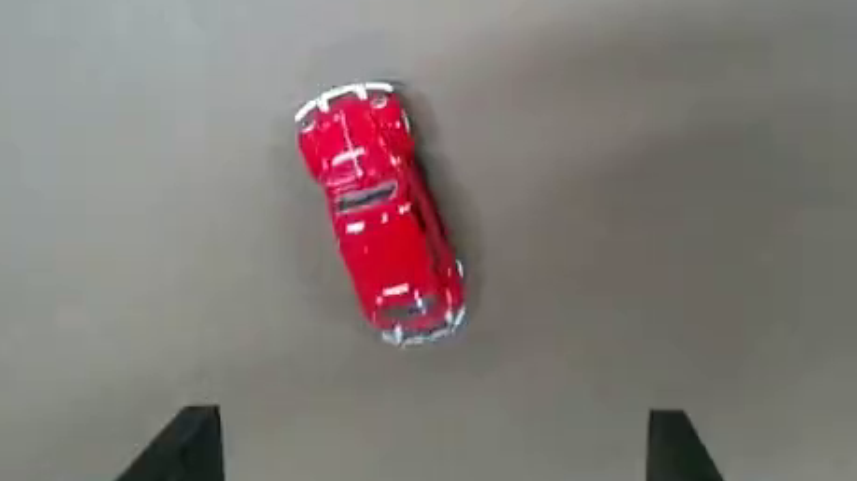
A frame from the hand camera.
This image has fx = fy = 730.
For a two-finger grasp, how wide is the red toy car?
0.040 metres
From end to end, how long is the red toy car?
0.117 metres
